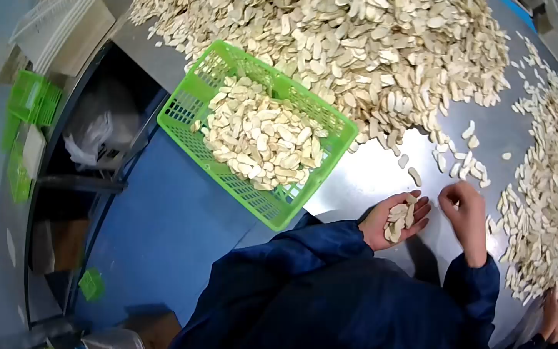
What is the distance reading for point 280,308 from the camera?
0.222 m

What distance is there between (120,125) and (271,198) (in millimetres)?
1148

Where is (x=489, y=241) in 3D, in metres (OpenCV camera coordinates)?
(0.477, 0.157, 0.361)

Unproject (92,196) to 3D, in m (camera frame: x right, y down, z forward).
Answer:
(-1.247, 0.152, 1.214)

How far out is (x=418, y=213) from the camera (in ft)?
1.209

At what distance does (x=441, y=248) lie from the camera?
0.392m

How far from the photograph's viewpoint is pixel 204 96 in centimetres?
49.8

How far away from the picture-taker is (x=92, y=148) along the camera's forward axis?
2.979 ft

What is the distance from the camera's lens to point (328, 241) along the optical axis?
362mm

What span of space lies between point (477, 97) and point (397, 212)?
0.380 meters

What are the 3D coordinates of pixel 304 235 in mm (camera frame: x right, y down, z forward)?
(43, 101, 385)

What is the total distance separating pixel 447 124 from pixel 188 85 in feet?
1.862

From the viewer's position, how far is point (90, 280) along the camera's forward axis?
4.356 feet

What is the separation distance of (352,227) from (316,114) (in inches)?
8.82

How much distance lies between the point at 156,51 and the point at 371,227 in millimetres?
723

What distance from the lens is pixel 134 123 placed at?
49.58 inches

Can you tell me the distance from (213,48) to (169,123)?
18.0cm

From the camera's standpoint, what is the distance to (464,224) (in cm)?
25.9
